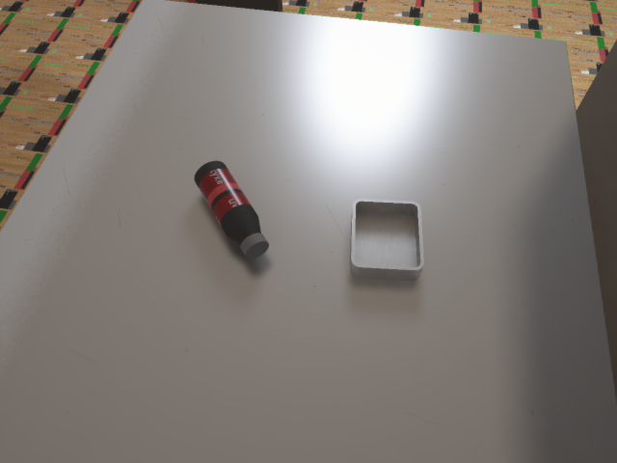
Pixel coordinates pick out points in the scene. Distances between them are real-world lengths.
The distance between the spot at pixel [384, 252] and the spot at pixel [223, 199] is 20 centimeters.
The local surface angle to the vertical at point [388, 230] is 90°.
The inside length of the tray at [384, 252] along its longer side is 9 centimeters.
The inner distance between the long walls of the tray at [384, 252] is 7 centimeters.
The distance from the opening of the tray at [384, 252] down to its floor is 2 centimeters.
